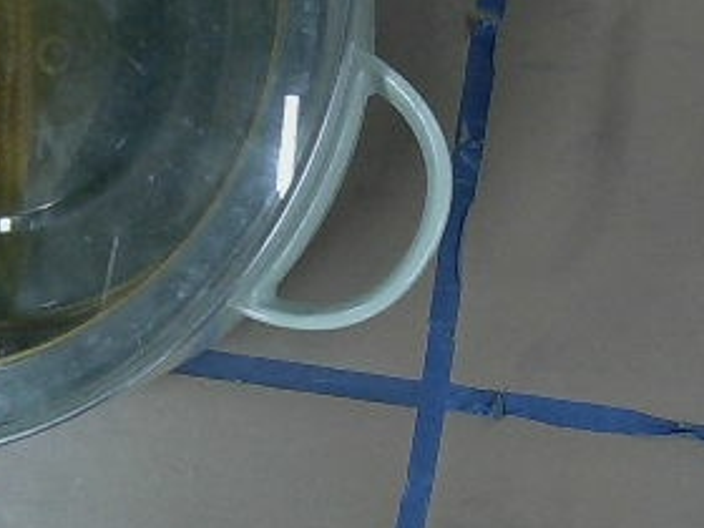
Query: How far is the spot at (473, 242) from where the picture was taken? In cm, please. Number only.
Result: 41.4
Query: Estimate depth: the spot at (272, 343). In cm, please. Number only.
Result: 41.6
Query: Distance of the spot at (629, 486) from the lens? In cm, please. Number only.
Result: 41.6
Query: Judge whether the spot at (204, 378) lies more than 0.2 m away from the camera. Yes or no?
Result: yes
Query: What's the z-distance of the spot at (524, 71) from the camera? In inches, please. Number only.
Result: 16.2
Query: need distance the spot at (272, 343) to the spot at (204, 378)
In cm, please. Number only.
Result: 2.8
